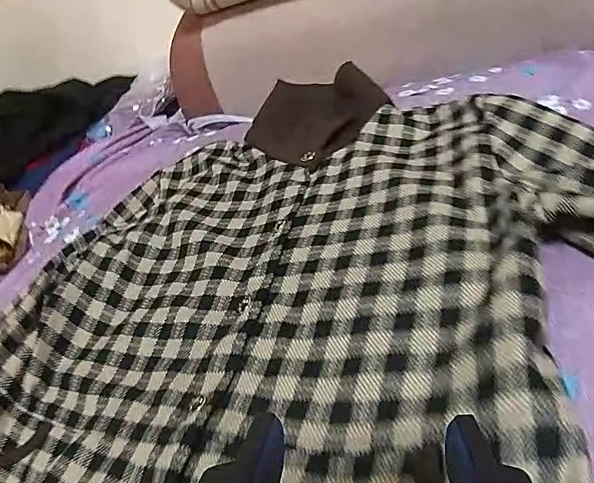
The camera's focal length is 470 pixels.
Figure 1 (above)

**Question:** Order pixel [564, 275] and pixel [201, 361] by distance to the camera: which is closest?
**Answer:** pixel [564, 275]

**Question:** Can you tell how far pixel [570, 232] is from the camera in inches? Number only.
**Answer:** 10.2

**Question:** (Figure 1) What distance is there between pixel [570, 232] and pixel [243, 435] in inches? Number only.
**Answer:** 9.0

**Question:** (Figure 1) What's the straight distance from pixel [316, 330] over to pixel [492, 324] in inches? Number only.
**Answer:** 4.3

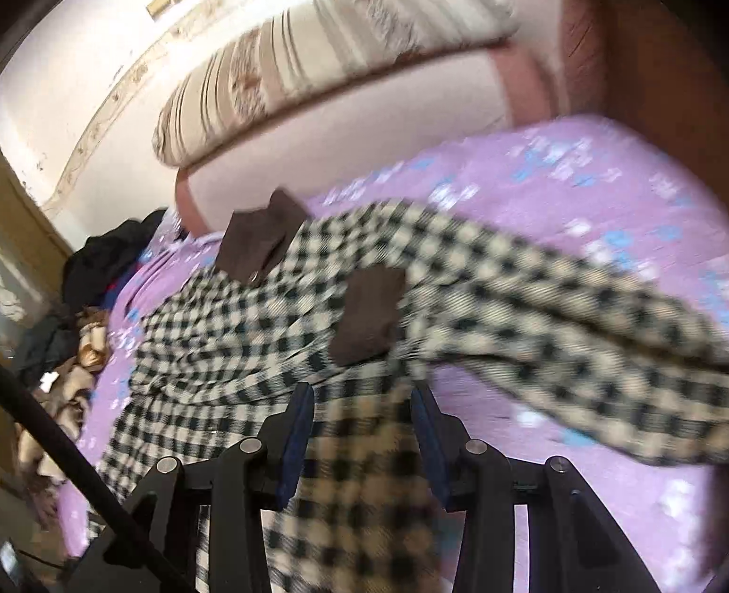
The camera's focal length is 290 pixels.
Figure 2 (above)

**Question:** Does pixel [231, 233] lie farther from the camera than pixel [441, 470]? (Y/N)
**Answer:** Y.

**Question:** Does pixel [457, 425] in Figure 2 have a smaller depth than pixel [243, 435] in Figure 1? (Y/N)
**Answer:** Y.

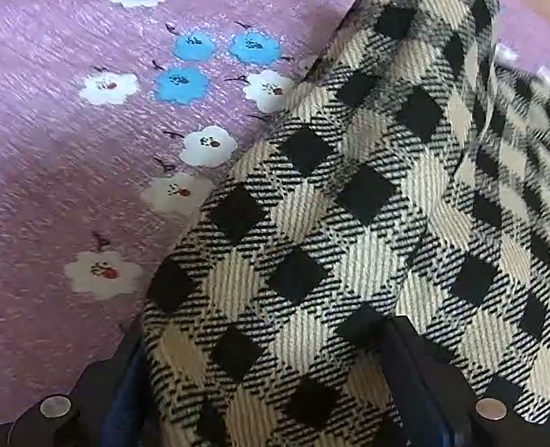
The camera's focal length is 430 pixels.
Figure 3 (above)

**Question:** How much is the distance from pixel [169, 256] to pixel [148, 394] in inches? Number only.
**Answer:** 1.4

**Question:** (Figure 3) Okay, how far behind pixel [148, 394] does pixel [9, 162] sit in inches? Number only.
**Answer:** 1.4

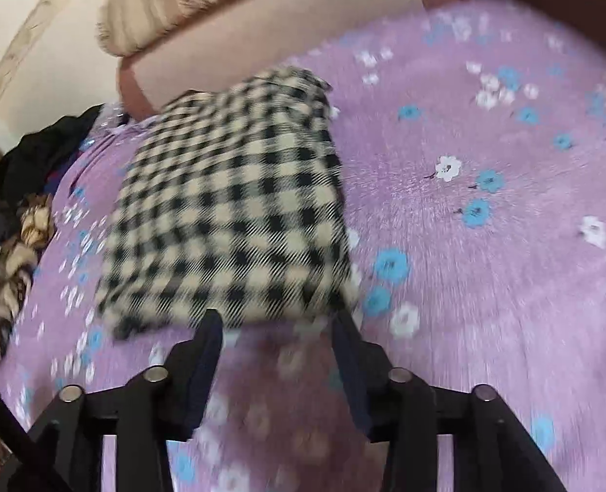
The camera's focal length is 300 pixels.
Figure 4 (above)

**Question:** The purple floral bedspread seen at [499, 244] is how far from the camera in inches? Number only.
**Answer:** 6.3

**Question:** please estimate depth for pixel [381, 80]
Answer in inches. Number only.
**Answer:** 12.2

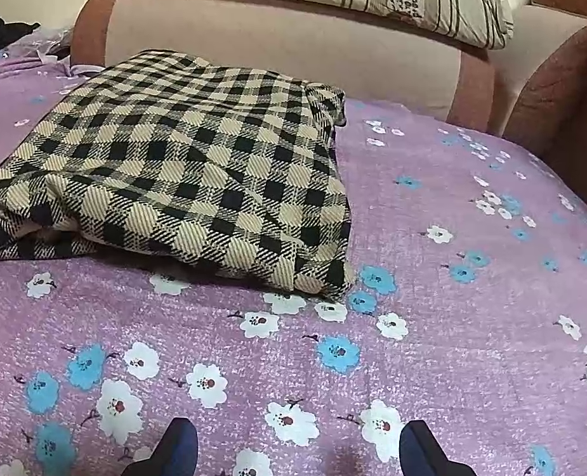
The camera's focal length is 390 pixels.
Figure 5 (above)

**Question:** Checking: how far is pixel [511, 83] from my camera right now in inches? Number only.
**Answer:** 25.9

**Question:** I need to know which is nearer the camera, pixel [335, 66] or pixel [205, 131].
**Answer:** pixel [205, 131]

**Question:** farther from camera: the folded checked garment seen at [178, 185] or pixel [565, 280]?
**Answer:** pixel [565, 280]

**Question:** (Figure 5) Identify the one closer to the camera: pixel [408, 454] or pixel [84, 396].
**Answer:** pixel [408, 454]

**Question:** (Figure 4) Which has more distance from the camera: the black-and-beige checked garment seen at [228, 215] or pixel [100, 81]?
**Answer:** pixel [100, 81]

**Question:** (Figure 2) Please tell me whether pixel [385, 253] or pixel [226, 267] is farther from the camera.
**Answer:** pixel [226, 267]

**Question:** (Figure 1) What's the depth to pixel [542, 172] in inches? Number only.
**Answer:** 11.6

